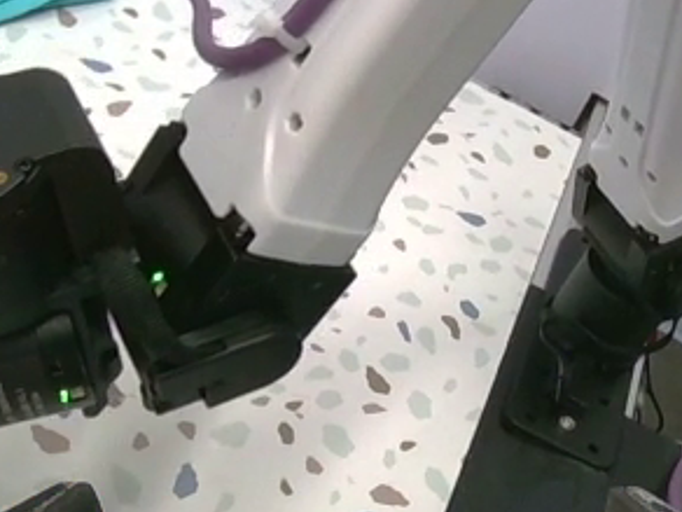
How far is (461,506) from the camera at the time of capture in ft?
1.54

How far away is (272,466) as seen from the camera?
457 millimetres

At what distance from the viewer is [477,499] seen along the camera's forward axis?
0.47 m

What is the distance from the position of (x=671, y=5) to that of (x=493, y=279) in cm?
28.0

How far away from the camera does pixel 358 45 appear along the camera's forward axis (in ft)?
0.88

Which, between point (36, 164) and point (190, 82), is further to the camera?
point (190, 82)

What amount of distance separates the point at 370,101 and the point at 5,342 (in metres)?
0.13

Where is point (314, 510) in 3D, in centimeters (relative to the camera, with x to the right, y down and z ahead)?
(-1.3, 12.6, 44.4)

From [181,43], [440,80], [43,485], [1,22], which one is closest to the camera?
[440,80]

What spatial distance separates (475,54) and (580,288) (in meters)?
0.28

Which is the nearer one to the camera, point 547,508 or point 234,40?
point 547,508

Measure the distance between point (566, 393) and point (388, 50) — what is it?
32.2 cm

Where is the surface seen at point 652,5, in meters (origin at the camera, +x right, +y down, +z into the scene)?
(0.122, -0.097, 0.360)

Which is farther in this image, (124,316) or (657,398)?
(657,398)

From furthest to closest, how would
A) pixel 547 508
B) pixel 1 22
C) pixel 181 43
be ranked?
pixel 181 43 > pixel 1 22 > pixel 547 508

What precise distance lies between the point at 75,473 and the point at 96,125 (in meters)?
0.25

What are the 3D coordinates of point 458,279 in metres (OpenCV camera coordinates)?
(0.078, 0.016, 0.596)

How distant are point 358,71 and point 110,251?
0.300 feet

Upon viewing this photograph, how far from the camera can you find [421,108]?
292 millimetres

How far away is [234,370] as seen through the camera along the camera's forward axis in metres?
0.31

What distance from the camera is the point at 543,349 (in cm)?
55.8

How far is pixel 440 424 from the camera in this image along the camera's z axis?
1.662 feet

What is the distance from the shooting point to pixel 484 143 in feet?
2.35
